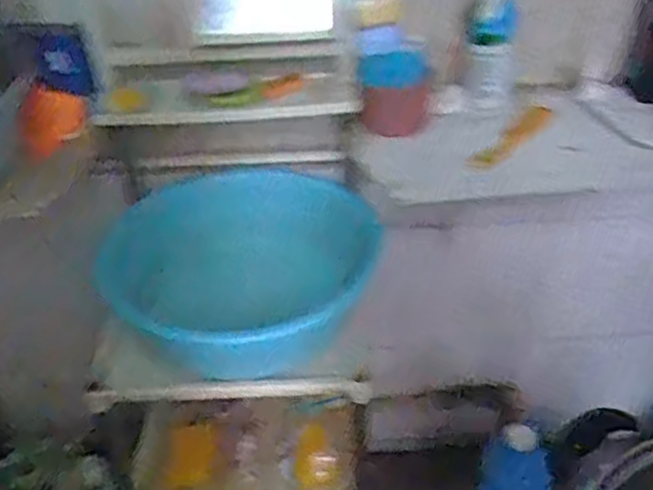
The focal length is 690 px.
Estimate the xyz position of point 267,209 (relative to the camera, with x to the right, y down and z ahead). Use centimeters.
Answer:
(-9.3, -5.7, 110.5)

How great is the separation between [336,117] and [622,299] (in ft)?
2.09

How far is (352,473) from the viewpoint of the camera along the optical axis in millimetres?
1034

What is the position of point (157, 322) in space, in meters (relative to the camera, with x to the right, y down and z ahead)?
(-0.300, 0.138, 1.233)

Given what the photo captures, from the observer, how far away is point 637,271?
112.4 centimetres

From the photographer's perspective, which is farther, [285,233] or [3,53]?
[285,233]

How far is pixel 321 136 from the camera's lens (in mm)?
981

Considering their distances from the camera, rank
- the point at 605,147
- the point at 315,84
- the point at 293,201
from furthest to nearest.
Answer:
the point at 293,201
the point at 315,84
the point at 605,147

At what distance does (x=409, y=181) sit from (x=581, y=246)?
313mm

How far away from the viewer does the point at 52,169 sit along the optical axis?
1057mm

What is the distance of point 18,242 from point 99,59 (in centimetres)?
36.3

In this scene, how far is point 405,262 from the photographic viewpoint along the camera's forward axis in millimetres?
1241

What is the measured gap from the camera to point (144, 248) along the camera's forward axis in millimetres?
1159

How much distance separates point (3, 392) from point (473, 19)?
970 mm

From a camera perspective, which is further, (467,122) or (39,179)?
(39,179)

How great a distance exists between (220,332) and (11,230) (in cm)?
38.8

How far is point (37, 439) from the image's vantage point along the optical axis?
3.937 feet

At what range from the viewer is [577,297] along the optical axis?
1257 mm

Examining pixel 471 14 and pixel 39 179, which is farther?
pixel 39 179

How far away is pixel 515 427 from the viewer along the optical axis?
1171 millimetres

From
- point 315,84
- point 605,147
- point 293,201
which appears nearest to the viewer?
point 605,147

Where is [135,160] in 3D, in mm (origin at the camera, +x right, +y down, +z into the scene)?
(-289, -127, 1053)

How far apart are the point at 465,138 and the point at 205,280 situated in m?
0.52
